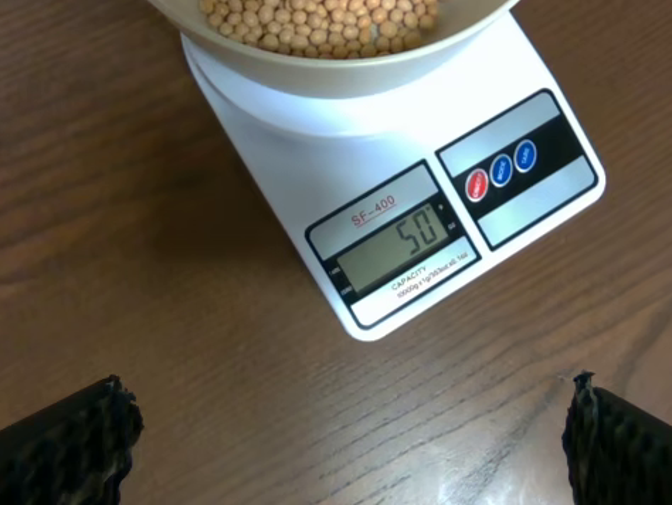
1. Is the robot's tool lined up with the scale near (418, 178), allowing 2 cm of error?
No
2. How far is the display laterally from where the fingertips are in centimeters?
Right 2.9 cm
3. Along the approach vector, what's the offset from the TCP to the scale in centimeters?
~13.9 cm
